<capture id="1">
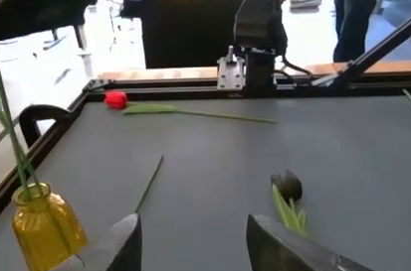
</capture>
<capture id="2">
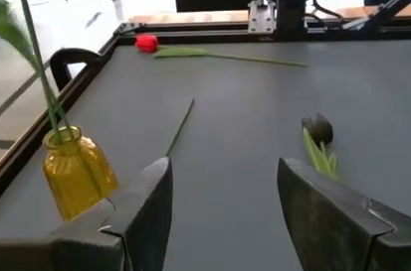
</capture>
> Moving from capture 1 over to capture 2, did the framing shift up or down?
down
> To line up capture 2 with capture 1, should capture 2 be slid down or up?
down
